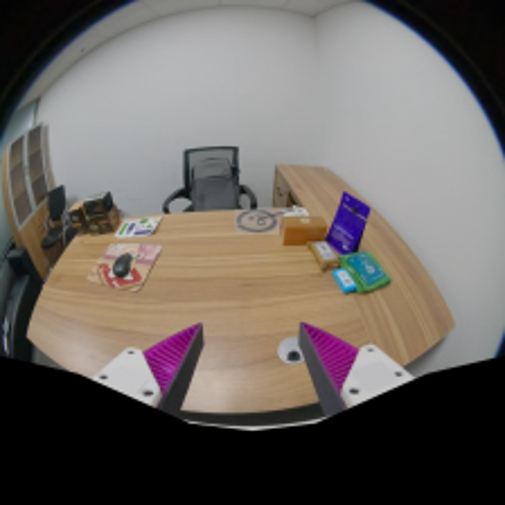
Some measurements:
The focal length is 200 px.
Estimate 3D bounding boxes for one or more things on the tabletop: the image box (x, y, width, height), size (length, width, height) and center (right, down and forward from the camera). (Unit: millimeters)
- small blue box: [331, 268, 25, 25], [80, 47, 22], [268, 85, 535] mm

